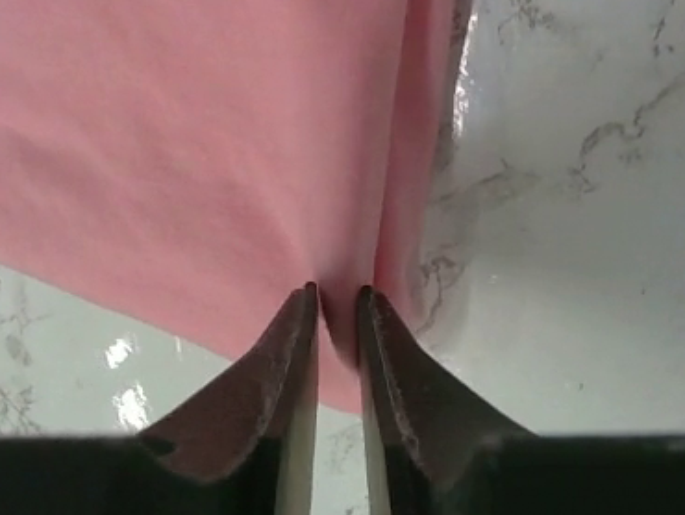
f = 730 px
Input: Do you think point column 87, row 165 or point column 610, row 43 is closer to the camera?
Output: Point column 610, row 43
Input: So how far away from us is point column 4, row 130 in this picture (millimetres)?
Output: ~193 mm
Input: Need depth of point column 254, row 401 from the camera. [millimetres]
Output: ~92 mm
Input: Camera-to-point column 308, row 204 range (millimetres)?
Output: ~151 mm
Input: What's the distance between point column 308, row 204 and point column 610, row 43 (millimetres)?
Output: ~66 mm
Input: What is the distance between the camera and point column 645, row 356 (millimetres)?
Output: ~149 mm
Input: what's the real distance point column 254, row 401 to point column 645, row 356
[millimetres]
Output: ~93 mm
